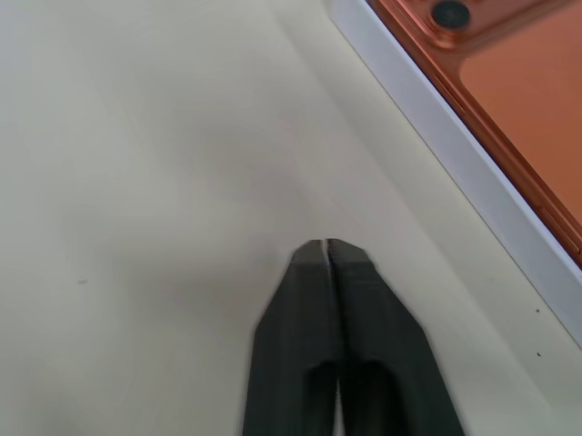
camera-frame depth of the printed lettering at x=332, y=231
No printed lettering in view, so I can't say.
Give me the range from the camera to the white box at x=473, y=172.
About 5 in from the camera.
